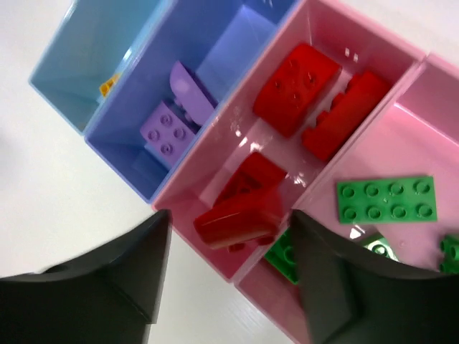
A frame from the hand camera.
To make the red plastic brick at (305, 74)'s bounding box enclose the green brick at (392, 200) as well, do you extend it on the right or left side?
right
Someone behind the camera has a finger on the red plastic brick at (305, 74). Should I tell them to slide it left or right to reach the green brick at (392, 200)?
right
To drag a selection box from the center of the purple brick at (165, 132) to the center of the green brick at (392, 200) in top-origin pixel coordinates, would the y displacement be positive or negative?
positive
